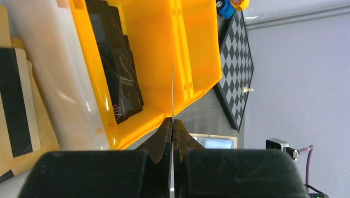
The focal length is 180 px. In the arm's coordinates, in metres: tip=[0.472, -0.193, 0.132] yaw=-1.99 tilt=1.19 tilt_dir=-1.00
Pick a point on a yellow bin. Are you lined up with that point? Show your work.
Yellow bin: pixel (198, 49)
Where the gripper would land if it went straight down: (103, 115)
Error right in the image ≈ 0.163 m
Error up in the image ≈ 0.110 m
Image right, in the arm's axes = (cos(yaw), sin(yaw)) = (cos(-1.99), sin(-1.99)) = (-0.407, -0.913)
Image up, in the arm's axes = (-sin(yaw), cos(yaw)) = (0.913, -0.407)
Move = error right × image right + error up × image up = 0.163 × (-0.407, -0.913) + 0.110 × (0.913, -0.407) = (0.034, -0.194) m
Goal = tip + move = (0.472, -0.193) + (0.034, -0.194) = (0.506, -0.387) m
Length of the move = √(0.034² + (-0.194)²) = 0.197 m
Lined up (within 0.02 m)? 0.197 ≥ 0.02, so no
